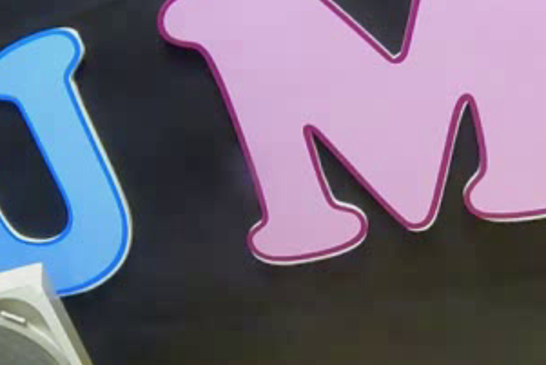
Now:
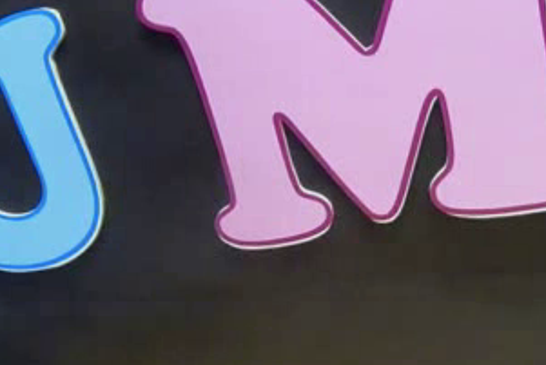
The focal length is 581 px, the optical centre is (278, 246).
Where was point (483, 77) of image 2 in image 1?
[512, 79]
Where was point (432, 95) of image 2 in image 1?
[462, 100]
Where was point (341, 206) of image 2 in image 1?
[375, 216]
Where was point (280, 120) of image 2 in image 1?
[310, 132]
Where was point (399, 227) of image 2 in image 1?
[435, 235]
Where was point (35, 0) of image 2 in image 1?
[52, 21]
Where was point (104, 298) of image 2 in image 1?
[135, 321]
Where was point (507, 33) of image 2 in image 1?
[532, 35]
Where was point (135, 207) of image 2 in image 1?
[164, 227]
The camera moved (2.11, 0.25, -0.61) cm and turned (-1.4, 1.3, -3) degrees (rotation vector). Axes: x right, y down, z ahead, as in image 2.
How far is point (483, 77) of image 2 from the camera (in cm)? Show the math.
In image 1: (512, 79)
Lens distortion: too large to triangulate
Estimated depth: about 44.7 cm
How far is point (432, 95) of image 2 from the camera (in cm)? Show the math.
In image 1: (462, 100)
Lens distortion: too large to triangulate
Estimated depth: about 46.5 cm
